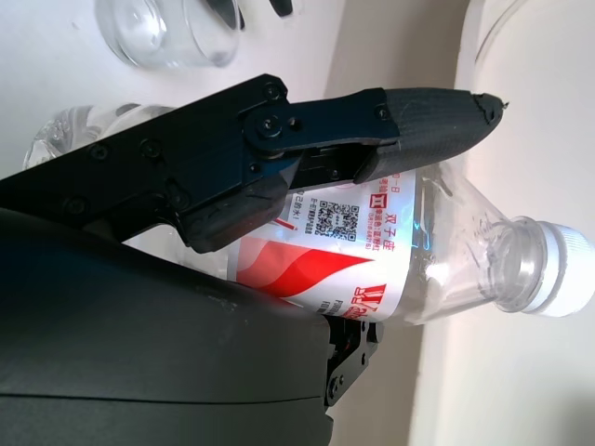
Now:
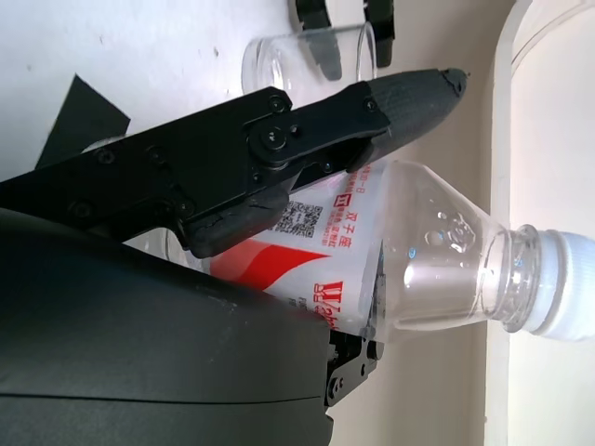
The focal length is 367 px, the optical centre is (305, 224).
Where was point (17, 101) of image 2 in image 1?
out of view
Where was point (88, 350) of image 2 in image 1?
on the gripper
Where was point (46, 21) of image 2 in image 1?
out of view
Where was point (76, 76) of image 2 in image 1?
out of view
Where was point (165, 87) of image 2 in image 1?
out of view
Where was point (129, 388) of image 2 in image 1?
on the gripper
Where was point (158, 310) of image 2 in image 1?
on the gripper
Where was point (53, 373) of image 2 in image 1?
on the gripper
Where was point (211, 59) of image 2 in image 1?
out of view
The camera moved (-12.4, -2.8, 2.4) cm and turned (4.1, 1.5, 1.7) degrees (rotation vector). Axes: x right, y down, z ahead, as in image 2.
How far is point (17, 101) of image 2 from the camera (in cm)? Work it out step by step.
In image 1: out of view, so can't triangulate
Estimated depth ≈ 12.1 cm
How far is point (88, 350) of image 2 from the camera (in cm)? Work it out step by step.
In image 1: it moves with the camera, so can't triangulate
Estimated depth ≈ 5.1 cm
